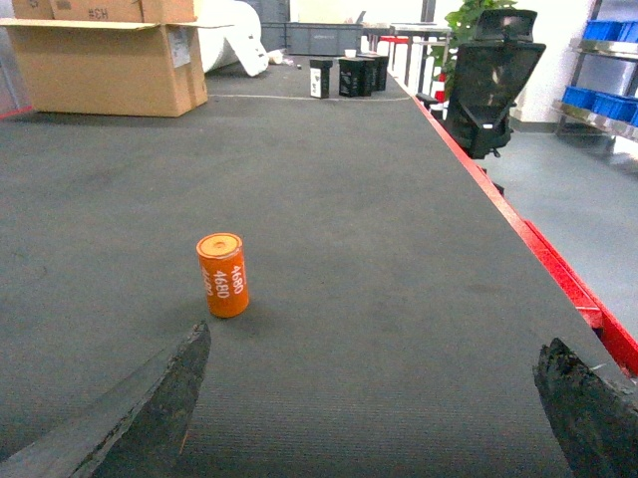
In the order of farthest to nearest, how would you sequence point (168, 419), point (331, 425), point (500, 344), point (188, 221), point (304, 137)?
point (304, 137), point (188, 221), point (500, 344), point (331, 425), point (168, 419)

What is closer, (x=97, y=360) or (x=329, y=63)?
(x=97, y=360)

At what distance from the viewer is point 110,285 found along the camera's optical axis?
47.7cm

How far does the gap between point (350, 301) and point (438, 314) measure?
9.8cm

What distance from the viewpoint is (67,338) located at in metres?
0.401

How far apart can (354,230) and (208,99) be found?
42.50 inches

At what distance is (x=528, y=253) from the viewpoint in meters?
0.563

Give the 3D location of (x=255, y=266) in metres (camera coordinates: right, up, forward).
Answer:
(-0.091, -0.024, 0.517)

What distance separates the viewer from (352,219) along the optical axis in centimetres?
64.3

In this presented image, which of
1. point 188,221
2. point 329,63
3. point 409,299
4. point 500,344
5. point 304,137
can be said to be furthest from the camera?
point 329,63

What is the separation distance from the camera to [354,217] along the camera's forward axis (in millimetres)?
647

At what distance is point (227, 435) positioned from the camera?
0.330 meters

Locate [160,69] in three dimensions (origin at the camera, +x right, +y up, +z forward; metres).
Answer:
(-0.462, 0.502, 1.115)

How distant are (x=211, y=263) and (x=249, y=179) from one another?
42.1cm

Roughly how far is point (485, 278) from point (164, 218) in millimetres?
481

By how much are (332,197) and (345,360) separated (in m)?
0.385

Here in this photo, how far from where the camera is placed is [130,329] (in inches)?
16.29

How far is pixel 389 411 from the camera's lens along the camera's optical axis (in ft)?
1.132

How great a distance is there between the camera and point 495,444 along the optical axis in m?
0.327

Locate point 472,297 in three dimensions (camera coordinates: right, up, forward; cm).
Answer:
(17.2, -5.8, 47.4)

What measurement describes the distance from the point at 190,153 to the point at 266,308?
591mm

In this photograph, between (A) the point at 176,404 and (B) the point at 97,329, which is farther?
(B) the point at 97,329

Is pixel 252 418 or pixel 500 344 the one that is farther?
pixel 500 344
